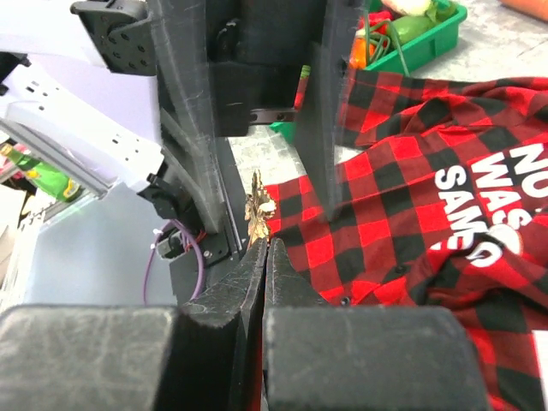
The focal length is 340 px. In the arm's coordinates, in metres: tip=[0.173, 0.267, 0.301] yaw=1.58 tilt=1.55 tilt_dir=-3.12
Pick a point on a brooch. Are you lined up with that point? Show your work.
Brooch: pixel (259, 210)
Spot straight below the gripper: (387, 373)
Gap right in the image ≈ -0.001 m
Gap up in the image ≈ 0.013 m
Image right, in the arm's axes = (cos(yaw), sin(yaw)) = (cos(1.58), sin(1.58)) = (-0.009, 1.000)
Image up, in the arm's axes = (-sin(yaw), cos(yaw)) = (-1.000, -0.009)
Move = gap right × image right + gap up × image up = -0.001 × (-0.009, 1.000) + 0.013 × (-1.000, -0.009) = (-0.013, -0.001) m
Target = tip + move = (0.173, 0.267) + (-0.013, -0.001) = (0.160, 0.266) m
Length of the move = √((-0.013)² + (-0.001)²) = 0.013 m
Lined up (within 0.02 m)? 0.013 < 0.02, so yes
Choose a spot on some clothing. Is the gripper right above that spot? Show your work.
Clothing: pixel (402, 171)
Spot straight below the gripper: (387, 373)
Gap right in the image ≈ 0.069 m
Gap up in the image ≈ 0.255 m
Image right, in the arm's axes = (cos(yaw), sin(yaw)) = (cos(1.58), sin(1.58)) = (-0.009, 1.000)
Image up, in the arm's axes = (-sin(yaw), cos(yaw)) = (-1.000, -0.009)
Move = gap right × image right + gap up × image up = 0.069 × (-0.009, 1.000) + 0.255 × (-1.000, -0.009) = (-0.256, 0.067) m
Target = tip + move = (0.173, 0.267) + (-0.256, 0.067) = (-0.083, 0.334) m
Length of the move = √((-0.256)² + 0.067²) = 0.265 m
Lined up (within 0.02 m)? 0.265 ≥ 0.02, so no
